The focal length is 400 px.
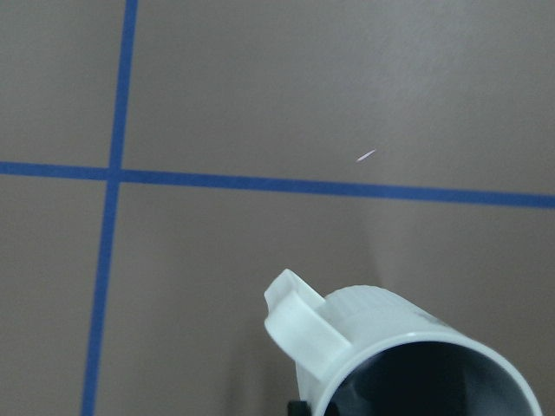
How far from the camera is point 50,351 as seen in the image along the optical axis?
0.29m

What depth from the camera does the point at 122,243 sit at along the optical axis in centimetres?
29.6

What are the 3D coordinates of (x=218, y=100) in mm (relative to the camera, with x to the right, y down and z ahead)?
(-46, -81, 305)

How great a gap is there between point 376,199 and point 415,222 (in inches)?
1.25

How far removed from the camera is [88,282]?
11.56 inches

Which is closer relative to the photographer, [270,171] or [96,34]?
[270,171]

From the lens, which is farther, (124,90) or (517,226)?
(124,90)

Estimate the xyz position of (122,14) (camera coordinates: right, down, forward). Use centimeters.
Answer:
(-12.4, -15.3, 31.7)

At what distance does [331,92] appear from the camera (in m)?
0.30

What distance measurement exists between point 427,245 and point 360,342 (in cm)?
14.4

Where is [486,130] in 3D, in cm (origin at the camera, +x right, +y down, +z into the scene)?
(15.1, -5.5, 29.1)

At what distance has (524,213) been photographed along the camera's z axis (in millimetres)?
283

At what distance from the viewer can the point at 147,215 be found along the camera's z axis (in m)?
0.30

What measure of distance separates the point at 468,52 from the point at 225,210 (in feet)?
0.71

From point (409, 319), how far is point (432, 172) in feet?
0.45

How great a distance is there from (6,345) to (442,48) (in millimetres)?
390

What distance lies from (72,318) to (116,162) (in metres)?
0.12

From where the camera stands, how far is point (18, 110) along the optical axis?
0.31 meters

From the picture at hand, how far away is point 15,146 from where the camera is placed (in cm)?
30.9

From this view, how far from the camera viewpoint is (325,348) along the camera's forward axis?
0.16 meters

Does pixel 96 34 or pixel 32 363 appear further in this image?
pixel 96 34
